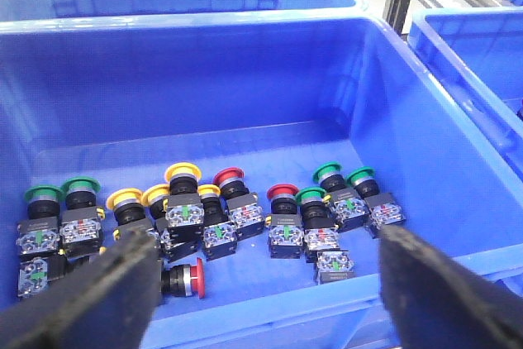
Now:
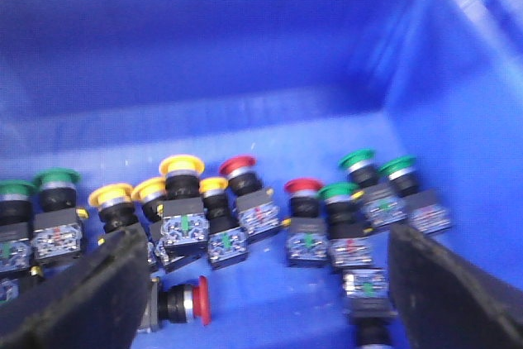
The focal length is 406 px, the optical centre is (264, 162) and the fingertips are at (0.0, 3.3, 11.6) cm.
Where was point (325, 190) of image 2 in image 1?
[301, 193]
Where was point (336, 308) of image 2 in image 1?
[312, 289]
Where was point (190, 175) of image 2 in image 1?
[190, 177]
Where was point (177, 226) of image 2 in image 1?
[179, 213]
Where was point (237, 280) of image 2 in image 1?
[228, 268]
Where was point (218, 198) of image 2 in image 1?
[212, 200]
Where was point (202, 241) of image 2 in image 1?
[198, 224]
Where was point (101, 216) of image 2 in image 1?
[116, 213]
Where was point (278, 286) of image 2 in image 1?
[263, 272]
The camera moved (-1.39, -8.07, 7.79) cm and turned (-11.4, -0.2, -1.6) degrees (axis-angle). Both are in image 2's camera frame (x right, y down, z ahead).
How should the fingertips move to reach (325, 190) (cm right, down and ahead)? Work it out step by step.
Same point in image 1: (301, 193)
Lens distortion: small
Corrected for the turn = (301, 193) rotated by (11.4, 0.2, 1.6) degrees = (303, 113)
Shift in y = 113 - 190 = -77 px
Pixels from centre = 113 - 162 = -49 px
Depth = (focal length · move down - pixels from centre · move ahead) / shift = (406 · (-8.07) - (-49) · 7.79) / (-77) = (-3276.42 - (-381.71)) / (-77) = -2894.71 / (-77) = 37.6 cm
Right of the camera = (x - centre x) · depth / focal length = (325 - 264) · 37.6 / 406 = 5.6 cm
Down from the camera = (y - centre y) · depth / focal length = (190 - 162) · 37.6 / 406 = 2.6 cm
From the fingertips = (right, down, depth) - fingertips = (5.6, 2.6, 37.6) - (0.0, 3.3, 11.6) = (5.6, -0.7, 26.0) cm
If I closed now, would that point be between the fingertips? no
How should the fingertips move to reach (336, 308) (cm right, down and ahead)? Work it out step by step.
Same point in image 1: (312, 289)
Lens distortion: small
Corrected for the turn = (312, 289) rotated by (11.4, 0.2, 1.6) degrees = (309, 206)
Shift in y = 206 - 308 = -102 px
Pixels from centre = 206 - 162 = 44 px
Depth = (focal length · move down - pixels from centre · move ahead) / shift = (406 · (-8.07) - 44 · 7.79) / (-102) = (-3276.42 - 342.76) / (-102) = -3619.18 / (-102) = 35.5 cm
Right of the camera = (x - centre x) · depth / focal length = (336 - 264) · 35.5 / 406 = 6.3 cm
Down from the camera = (y - centre y) · depth / focal length = (308 - 162) · 35.5 / 406 = 12.8 cm
From the fingertips = (right, down, depth) - fingertips = (6.3, 12.8, 35.5) - (0.0, 3.3, 11.6) = (6.3, 9.5, 23.9) cm
If I closed now, would that point be between the fingertips? no
